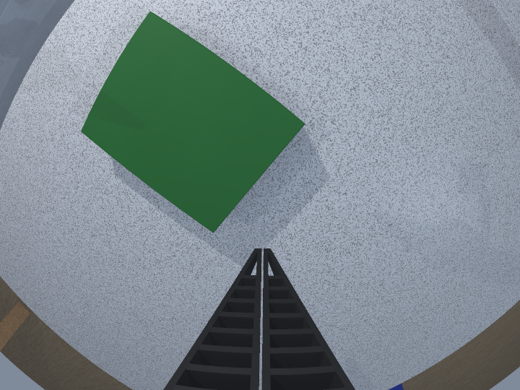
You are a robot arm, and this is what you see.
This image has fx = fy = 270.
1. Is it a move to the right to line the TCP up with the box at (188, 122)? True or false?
False
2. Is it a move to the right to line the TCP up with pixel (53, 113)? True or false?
False
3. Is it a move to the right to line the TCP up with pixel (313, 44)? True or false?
True
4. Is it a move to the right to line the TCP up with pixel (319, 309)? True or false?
True
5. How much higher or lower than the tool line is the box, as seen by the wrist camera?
6.0 cm up
